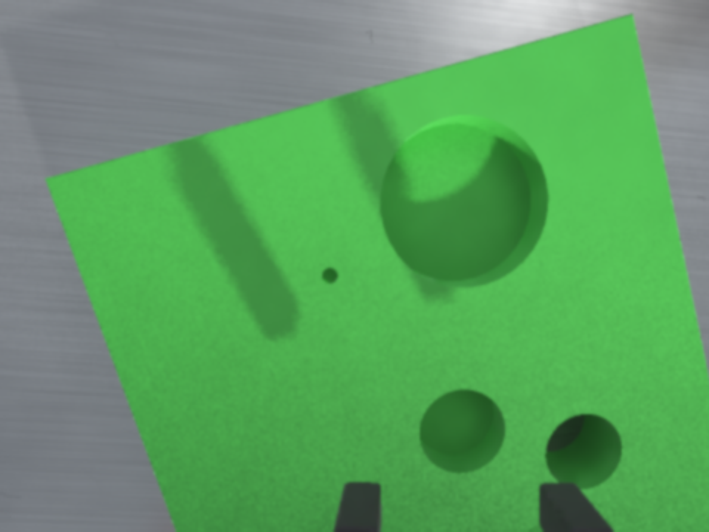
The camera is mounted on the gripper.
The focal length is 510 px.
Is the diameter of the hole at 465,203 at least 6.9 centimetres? no
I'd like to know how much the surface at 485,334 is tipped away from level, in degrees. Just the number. 0
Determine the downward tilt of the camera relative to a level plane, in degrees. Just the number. 83
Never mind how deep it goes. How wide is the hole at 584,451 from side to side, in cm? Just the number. 2.3
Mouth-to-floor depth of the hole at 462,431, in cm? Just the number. 1.2
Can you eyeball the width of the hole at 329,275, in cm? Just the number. 0.4
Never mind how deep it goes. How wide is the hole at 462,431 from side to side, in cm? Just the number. 2.5
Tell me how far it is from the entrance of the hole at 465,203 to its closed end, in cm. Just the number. 1.3
